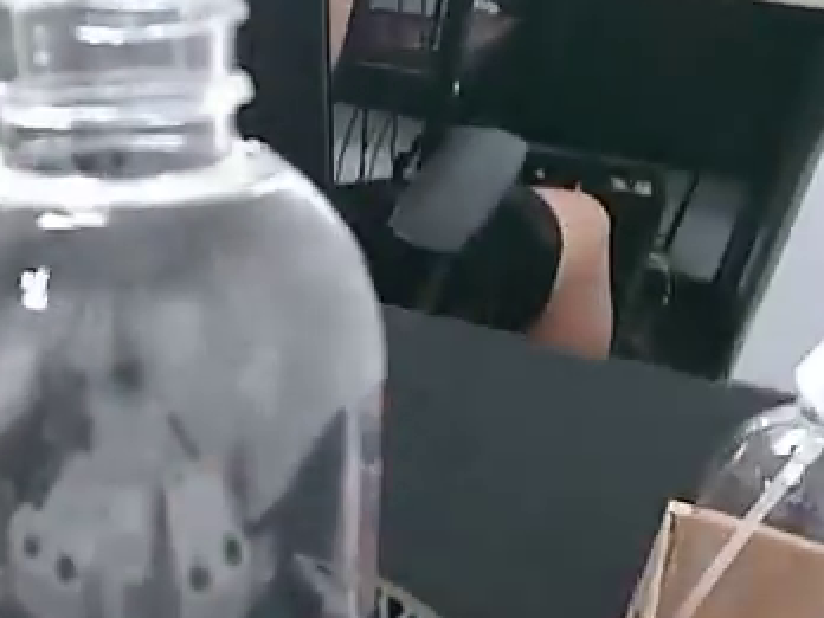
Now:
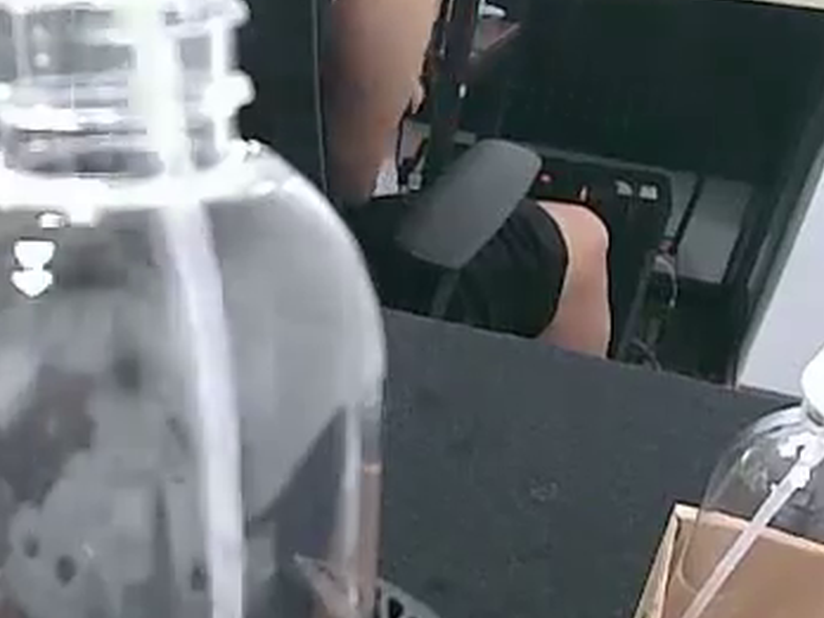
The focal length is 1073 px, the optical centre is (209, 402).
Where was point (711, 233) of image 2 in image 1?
[704, 230]
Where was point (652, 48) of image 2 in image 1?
[647, 45]
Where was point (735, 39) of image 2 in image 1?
[729, 36]
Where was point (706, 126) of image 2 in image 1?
[700, 123]
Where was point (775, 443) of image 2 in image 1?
[769, 441]
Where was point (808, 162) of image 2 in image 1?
[801, 159]
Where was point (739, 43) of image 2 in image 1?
[734, 41]
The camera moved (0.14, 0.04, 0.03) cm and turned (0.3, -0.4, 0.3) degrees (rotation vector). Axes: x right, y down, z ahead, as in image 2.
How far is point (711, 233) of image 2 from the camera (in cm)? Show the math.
In image 1: (704, 230)
Lens distortion: small
With the camera's turn undone = (704, 230) rotated by (-0.3, 0.4, -0.3) degrees = (712, 233)
Parallax in x = 712 − 711 = 1 px, too small to triangulate
Depth ≈ 204.7 cm
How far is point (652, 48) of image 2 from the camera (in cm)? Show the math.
In image 1: (647, 45)
Lens distortion: small
With the camera's turn undone = (647, 45) rotated by (-0.3, 0.4, -0.3) degrees = (653, 48)
Parallax in x = 653 − 652 = 1 px, too small to triangulate
Depth ≈ 191.3 cm
